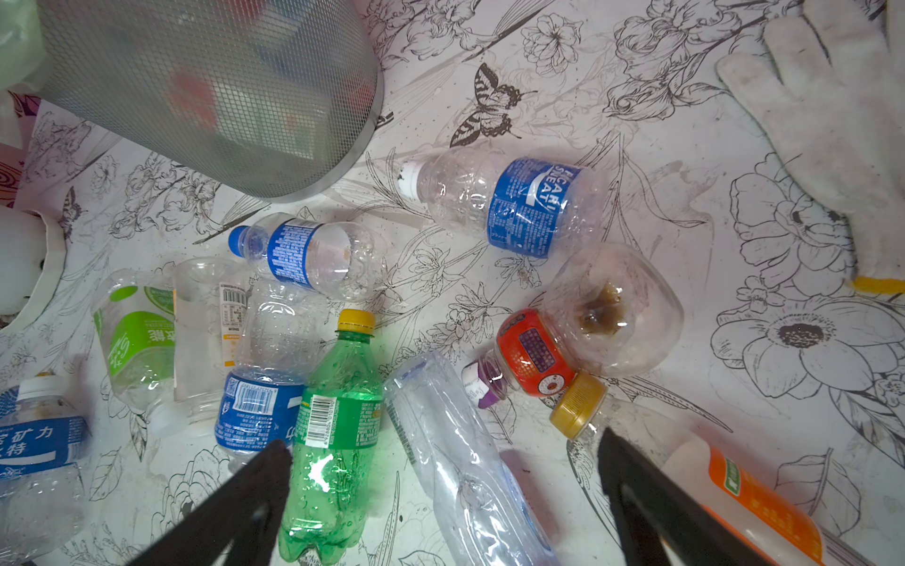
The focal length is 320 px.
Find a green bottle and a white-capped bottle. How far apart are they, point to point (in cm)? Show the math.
Green bottle: pixel (337, 427), depth: about 22.2 cm
White-capped bottle: pixel (532, 205), depth: about 21.3 cm
Offset in the image plane: about 19.5 cm
Depth offset = 22.2 - 21.3 = 0.9 cm
Straight-line distance = sqrt(offset in the image plane^2 + depth offset^2) = sqrt(19.5^2 + 0.9^2) = 19.5 cm
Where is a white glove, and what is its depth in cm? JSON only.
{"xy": [806, 107], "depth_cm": 23.1}
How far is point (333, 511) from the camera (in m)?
0.21
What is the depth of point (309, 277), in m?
0.26
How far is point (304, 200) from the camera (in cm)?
34.5
